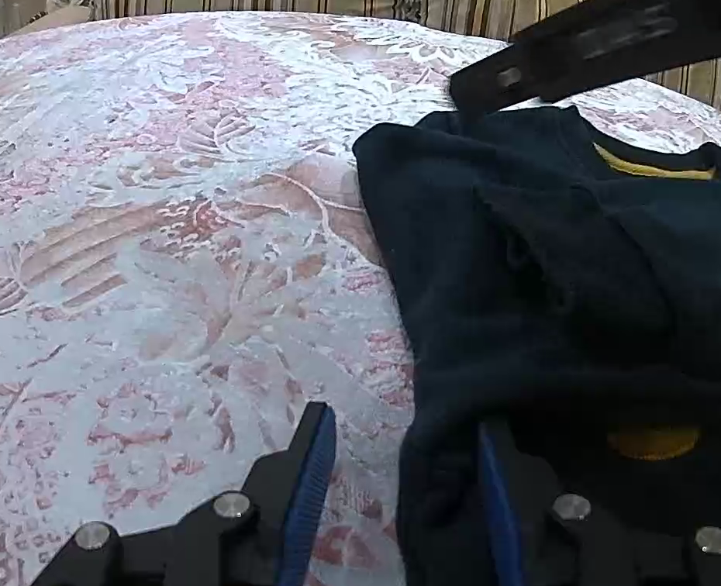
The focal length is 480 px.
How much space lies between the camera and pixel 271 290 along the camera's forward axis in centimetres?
17.0

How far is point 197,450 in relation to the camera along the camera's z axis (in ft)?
0.420

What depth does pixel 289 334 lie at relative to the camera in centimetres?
15.8

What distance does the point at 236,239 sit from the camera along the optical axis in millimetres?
186

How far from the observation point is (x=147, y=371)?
14.4 centimetres

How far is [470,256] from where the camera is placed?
151 mm

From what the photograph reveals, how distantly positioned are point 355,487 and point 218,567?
0.065m

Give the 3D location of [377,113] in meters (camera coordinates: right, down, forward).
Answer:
(0.008, -0.104, 0.264)

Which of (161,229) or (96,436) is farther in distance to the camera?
(161,229)

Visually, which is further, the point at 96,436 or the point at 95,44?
the point at 95,44

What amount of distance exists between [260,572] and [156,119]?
0.843 ft

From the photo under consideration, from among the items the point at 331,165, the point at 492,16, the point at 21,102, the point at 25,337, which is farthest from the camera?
the point at 492,16

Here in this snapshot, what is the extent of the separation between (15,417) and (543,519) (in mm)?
158

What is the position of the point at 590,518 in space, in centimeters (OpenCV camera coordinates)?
(3.9, 3.9, 6.9)

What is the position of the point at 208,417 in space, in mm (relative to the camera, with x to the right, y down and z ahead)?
(-46, 37, 135)

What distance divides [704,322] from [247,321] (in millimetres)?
156

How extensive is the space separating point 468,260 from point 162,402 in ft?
0.351

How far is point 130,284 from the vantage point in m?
0.167

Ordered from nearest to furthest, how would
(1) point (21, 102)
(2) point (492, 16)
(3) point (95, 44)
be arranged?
(1) point (21, 102)
(3) point (95, 44)
(2) point (492, 16)

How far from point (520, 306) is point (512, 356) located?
0.020m

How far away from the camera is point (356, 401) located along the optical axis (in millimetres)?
142

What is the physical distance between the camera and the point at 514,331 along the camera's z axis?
0.423 ft

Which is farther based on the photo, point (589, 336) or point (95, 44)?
point (95, 44)
